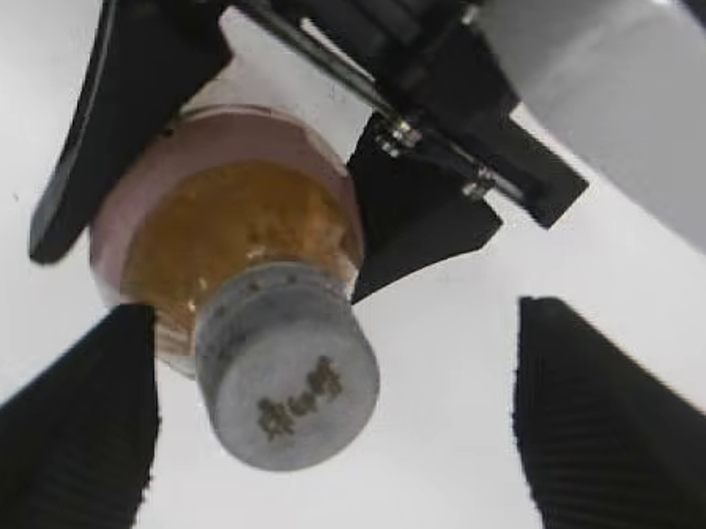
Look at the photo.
Between the bottle at pixel x=237, y=222 and the cap at pixel x=287, y=364, the one closer to the camera is the cap.
The surface at x=85, y=293 sits 0.34 m from the camera.
From the lens, the surface at x=561, y=18 is about 0.10 m away.
